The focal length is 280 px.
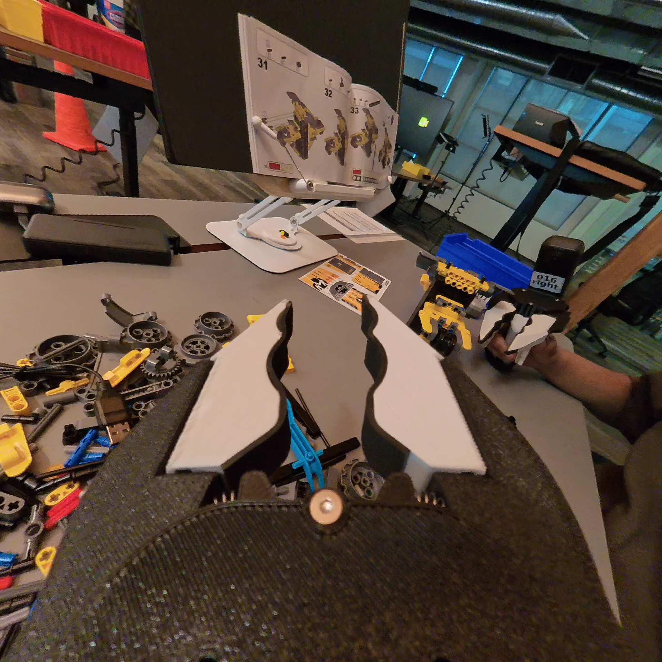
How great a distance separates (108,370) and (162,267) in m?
0.17

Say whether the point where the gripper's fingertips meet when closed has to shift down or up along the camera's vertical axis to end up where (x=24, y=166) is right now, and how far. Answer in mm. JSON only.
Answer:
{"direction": "up", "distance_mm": 1038}

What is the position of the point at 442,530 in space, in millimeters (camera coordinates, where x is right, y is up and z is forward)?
(20, -35, 49)

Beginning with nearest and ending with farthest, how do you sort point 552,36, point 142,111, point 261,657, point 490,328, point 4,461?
point 261,657 < point 4,461 < point 490,328 < point 142,111 < point 552,36

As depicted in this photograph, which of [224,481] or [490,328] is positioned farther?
[490,328]

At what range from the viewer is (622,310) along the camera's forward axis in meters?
2.81

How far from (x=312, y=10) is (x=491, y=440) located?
0.45 meters

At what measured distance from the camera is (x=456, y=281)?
1.213 ft

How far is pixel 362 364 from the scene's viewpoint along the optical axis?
1.145 feet

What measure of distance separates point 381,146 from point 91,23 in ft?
4.74

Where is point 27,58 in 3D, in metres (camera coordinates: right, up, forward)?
(-2.268, 2.039, 2.077)

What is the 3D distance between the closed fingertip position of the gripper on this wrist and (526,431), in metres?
0.37

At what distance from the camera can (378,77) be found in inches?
17.22

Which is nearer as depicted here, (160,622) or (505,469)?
(160,622)

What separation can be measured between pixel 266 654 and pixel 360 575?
16 mm

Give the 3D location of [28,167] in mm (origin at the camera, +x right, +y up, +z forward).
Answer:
(-1939, 1047, 1782)

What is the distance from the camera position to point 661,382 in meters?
0.43

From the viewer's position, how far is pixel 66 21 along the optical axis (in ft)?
3.19

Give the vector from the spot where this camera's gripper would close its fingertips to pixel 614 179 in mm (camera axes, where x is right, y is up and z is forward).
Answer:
(1340, 701, 1162)

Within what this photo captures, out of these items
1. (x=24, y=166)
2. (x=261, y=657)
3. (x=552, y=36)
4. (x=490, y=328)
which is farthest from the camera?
(x=552, y=36)

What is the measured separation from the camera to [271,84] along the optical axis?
28.7cm

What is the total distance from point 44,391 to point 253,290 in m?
0.23

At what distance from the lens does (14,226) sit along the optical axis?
31.1 cm

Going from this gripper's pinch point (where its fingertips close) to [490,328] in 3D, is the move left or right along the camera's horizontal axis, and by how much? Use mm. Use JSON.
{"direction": "right", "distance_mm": 202}

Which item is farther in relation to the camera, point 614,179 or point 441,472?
point 614,179

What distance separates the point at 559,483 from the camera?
0.32m
